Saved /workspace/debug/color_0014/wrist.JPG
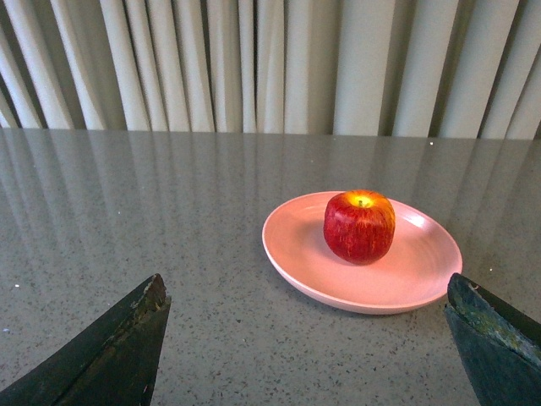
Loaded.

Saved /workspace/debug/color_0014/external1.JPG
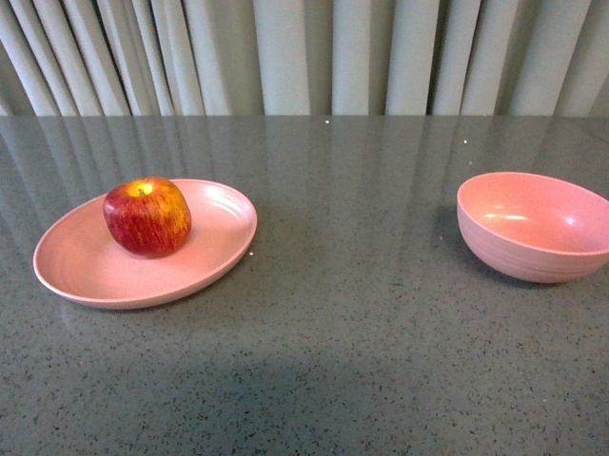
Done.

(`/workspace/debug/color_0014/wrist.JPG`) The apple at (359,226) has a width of 66 mm.
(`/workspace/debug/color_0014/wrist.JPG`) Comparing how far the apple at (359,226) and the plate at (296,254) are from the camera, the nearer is the apple.
